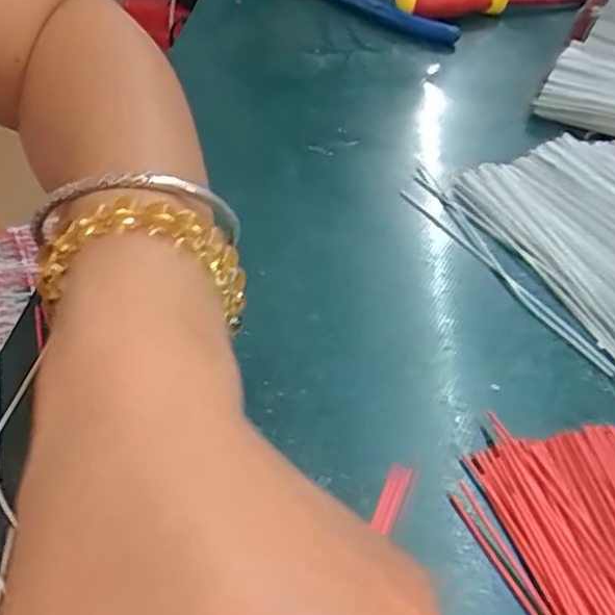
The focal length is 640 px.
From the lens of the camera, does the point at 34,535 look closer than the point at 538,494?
Yes

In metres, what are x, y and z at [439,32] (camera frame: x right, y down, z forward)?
(0.080, -0.169, 0.404)

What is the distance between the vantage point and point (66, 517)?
0.343 ft

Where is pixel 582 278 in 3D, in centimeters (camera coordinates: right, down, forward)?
(10.9, -1.1, 26.5)

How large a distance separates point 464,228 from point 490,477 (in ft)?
0.420

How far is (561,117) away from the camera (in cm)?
34.2

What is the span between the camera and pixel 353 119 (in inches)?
13.38

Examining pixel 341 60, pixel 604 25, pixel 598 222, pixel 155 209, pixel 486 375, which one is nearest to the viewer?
pixel 155 209

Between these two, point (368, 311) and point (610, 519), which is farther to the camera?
point (368, 311)

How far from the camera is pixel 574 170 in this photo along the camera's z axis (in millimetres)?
300

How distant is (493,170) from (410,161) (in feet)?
0.127

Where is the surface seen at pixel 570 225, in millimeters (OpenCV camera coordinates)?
(112, -35, 283)

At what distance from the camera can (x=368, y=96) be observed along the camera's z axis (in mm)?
361

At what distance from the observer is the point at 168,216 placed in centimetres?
16.0

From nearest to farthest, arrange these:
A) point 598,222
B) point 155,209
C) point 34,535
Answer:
1. point 34,535
2. point 155,209
3. point 598,222

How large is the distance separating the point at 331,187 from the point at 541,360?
12.4 cm

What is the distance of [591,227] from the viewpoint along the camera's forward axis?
0.919 ft

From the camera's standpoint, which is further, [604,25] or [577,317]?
[604,25]

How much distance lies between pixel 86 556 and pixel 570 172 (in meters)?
0.273

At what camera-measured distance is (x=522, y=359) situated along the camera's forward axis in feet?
0.781

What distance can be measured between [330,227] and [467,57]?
18.5 cm

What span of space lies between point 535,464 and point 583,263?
0.105m

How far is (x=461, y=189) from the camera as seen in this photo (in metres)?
0.300
